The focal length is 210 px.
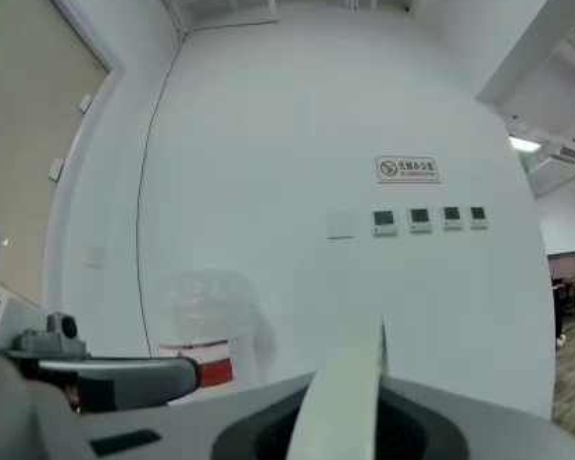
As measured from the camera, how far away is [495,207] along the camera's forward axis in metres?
0.59

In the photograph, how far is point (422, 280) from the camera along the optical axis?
1.886ft

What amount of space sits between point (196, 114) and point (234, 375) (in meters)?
1.08

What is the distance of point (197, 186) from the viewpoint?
2.728 feet

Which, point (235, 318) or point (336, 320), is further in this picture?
point (336, 320)

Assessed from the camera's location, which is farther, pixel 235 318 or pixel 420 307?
pixel 420 307

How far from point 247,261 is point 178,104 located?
931 mm

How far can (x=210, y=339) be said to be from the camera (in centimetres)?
42.4

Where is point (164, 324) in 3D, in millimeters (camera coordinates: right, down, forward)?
(-291, 200, 438)

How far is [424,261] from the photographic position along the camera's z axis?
59.2cm

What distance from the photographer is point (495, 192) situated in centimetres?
61.1

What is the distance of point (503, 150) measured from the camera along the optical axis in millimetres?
662

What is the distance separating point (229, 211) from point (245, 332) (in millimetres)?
434

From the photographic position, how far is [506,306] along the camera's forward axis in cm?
47.0

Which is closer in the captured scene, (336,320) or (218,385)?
(218,385)

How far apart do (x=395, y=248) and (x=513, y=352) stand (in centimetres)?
65.3

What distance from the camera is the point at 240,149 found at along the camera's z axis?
33.55 inches

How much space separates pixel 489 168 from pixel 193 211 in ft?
4.03

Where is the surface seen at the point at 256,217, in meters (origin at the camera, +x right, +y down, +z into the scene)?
(-0.108, -0.044, 0.746)

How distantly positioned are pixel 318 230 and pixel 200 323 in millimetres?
443

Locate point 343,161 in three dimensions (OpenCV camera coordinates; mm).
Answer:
(199, -258, 758)
